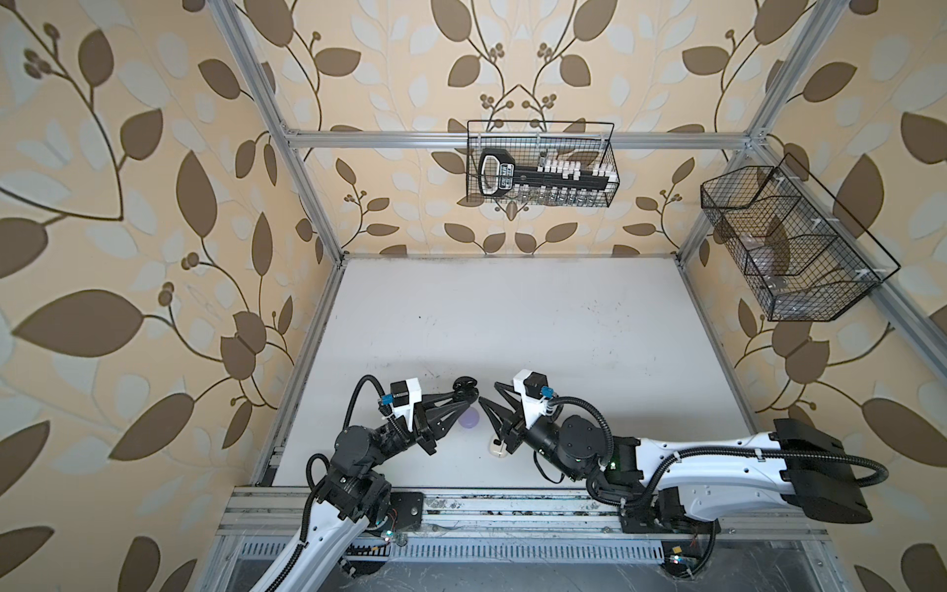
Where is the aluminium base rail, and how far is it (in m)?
(539, 514), 0.761 m
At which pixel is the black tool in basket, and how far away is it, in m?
(498, 175), 0.851 m
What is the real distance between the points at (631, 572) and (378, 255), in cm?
108.5
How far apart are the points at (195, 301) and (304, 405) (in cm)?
36.9
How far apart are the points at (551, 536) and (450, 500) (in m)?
0.22
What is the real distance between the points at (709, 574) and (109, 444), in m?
1.03
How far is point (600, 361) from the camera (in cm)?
98.5
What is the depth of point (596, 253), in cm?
125.6
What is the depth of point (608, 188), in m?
0.86
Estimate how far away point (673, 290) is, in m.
1.14
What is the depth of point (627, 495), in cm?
53.7
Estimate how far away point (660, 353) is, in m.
0.99
